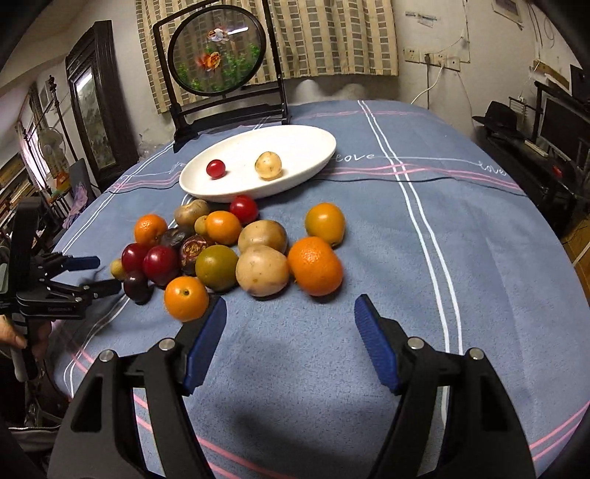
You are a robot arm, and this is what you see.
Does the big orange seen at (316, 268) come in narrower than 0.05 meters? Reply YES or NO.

YES

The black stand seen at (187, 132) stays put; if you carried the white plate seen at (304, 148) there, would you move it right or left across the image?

Left

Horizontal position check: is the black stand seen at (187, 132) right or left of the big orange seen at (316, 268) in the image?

Left

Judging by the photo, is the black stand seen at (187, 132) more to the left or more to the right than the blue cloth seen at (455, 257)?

Left

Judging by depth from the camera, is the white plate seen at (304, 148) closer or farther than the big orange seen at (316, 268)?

Farther

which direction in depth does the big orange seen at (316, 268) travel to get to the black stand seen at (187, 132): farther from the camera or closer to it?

Farther

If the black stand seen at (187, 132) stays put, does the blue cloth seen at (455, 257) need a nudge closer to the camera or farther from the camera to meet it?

Farther

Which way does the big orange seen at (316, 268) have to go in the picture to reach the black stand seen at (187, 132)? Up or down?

Up

